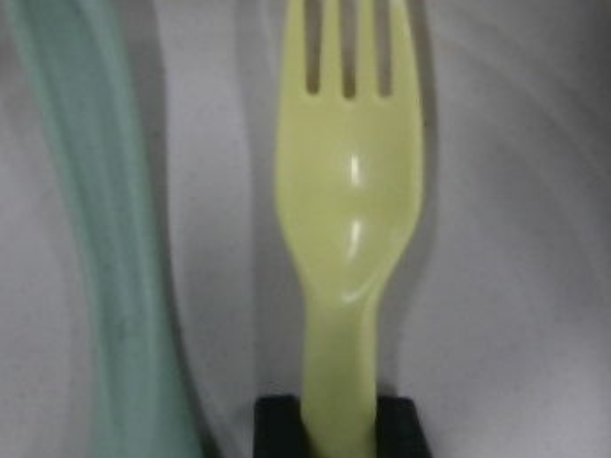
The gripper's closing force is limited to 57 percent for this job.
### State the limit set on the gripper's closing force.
57 percent

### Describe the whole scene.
A shiny pale yellow fork lies over a light grey surface, with its tines pointing toward the top and black gripper parts on both sides of its handle at the bottom. A long grey-green object that looks like a utensil handle runs down the left side.

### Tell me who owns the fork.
I can't tell from the photo who owns the fork.

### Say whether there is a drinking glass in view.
No, there isn't.

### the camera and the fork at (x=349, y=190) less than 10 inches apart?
yes

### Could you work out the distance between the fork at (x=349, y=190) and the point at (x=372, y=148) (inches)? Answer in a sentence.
The real-world distance between the fork at (x=349, y=190) and the point at (x=372, y=148) is approximately 0.3 inches.

